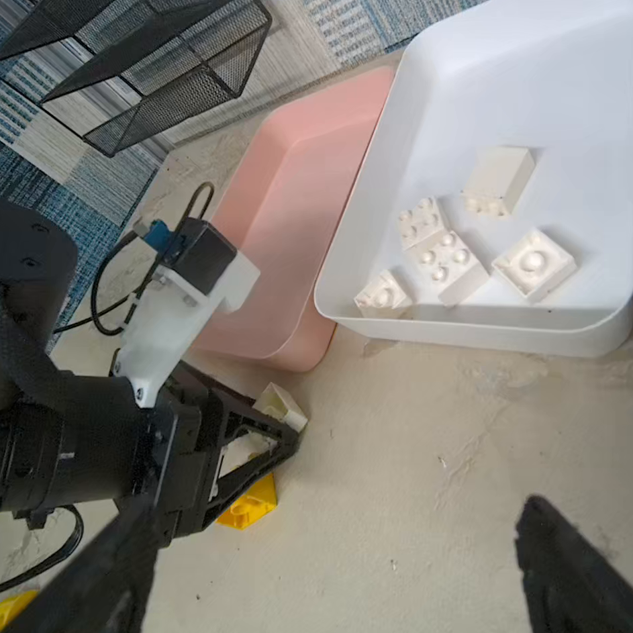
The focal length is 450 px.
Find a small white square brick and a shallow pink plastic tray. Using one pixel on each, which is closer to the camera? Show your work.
Small white square brick: pixel (536, 264), depth ≈ 25.5 cm
Shallow pink plastic tray: pixel (281, 206), depth ≈ 47.1 cm
Compare the depths: 25.5 < 47.1
Closer: small white square brick
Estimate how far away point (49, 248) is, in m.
0.177
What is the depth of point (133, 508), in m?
0.086
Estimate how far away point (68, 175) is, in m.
0.754
